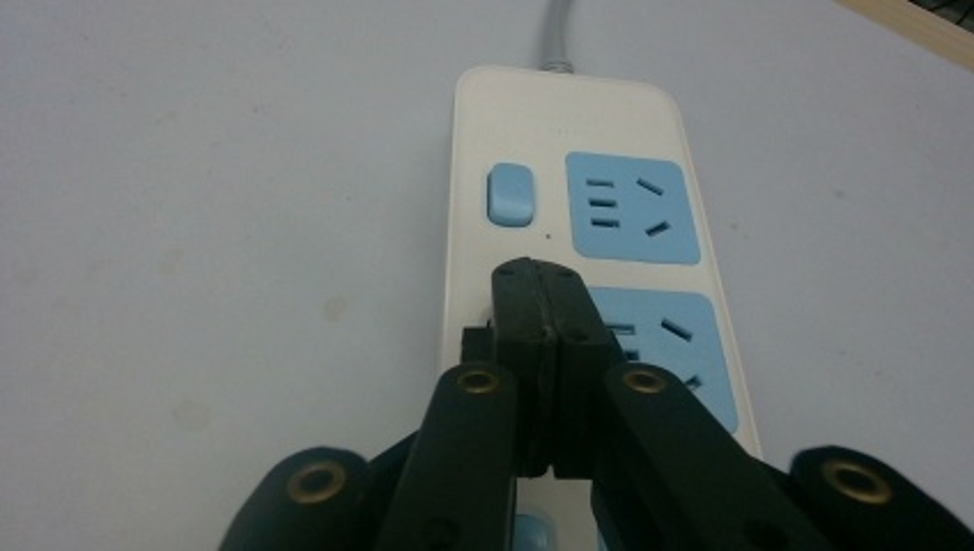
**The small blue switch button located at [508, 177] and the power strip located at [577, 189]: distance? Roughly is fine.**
2 cm.

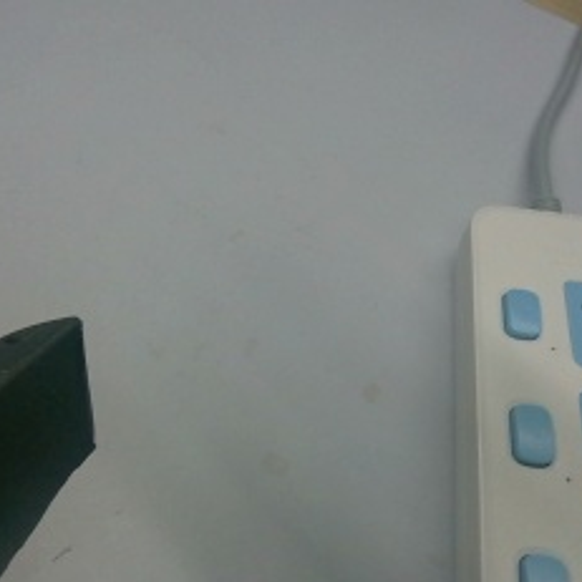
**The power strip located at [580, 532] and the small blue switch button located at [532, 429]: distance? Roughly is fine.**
3 cm.

